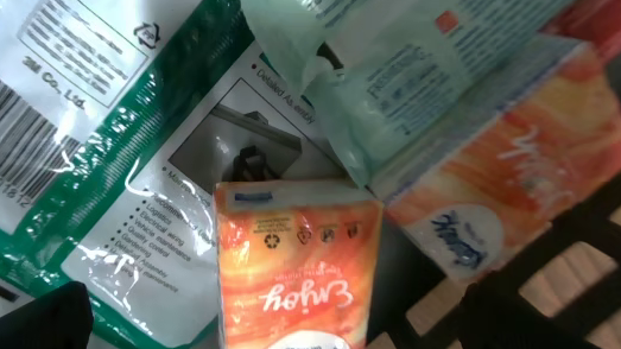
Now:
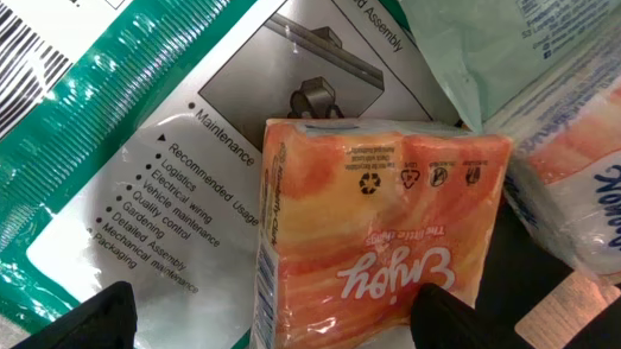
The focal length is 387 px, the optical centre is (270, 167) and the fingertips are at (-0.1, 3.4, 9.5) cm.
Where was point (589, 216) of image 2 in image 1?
[435, 245]
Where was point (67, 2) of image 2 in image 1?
[75, 107]
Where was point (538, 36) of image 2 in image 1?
[396, 123]
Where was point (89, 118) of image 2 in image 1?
[96, 179]
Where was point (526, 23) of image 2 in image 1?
[385, 116]
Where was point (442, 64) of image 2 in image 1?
[336, 140]
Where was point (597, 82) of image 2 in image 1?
[433, 158]
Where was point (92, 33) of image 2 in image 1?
[93, 125]
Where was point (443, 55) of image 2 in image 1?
[337, 134]
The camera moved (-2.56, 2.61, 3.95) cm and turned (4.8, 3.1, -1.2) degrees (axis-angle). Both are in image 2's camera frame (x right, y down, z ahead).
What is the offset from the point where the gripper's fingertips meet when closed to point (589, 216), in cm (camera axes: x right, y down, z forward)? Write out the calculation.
Same point in image 1: (435, 245)
Lens distortion: small
Corrected for the turn = (435, 245) rotated by (-4.8, -3.1, 1.2) degrees = (412, 281)
Parallax in x = 412 − 589 = -177 px
Pixels from centre = 412 − 270 = 142 px
Depth = (focal length × move right − pixels from centre × move ahead) / parallax = (387 × (-2.56) − 142 × 3.95) / (-177) = (-990.72 − 560.9) / (-177) = -1551.62 / (-177) = 8.8 cm
Right of the camera = (x − centre x) × depth / focal length = (589 − 270) × 8.8 / 387 = 7.3 cm
Down from the camera = (y − centre y) × depth / focal length = (216 − 167) × 8.8 / 387 = 1.1 cm
Offset = (right, down, depth) − fingertips = (7.3, 1.1, 8.8) − (-0.1, 3.4, 9.5) = (7.4, -2.3, -0.7) cm
Between the fingers? no
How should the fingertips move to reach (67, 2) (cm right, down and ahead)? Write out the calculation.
Same point in image 1: (75, 107)
Lens distortion: small
Corrected for the turn = (75, 107) rotated by (-4.8, -3.1, 1.2) degrees = (51, 134)
Parallax in y = 134 − 2 = 132 px
Pixels from centre = 134 − 167 = -33 px
Depth = (focal length × move down − pixels from centre × move ahead) / parallax = (387 × 2.61 − (-33) × 3.95) / 132 = (1010.07 − (-130.35)) / 132 = 1140.42 / 132 = 8.6 cm
Right of the camera = (x − centre x) × depth / focal length = (67 − 270) × 8.6 / 387 = -4.5 cm
Down from the camera = (y − centre y) × depth / focal length = (2 − 167) × 8.6 / 387 = -3.7 cm
Offset = (right, down, depth) − fingertips = (-4.5, -3.7, 8.6) − (-0.1, 3.4, 9.5) = (-4.4, -7.1, -0.9) cm
Between the fingers? no
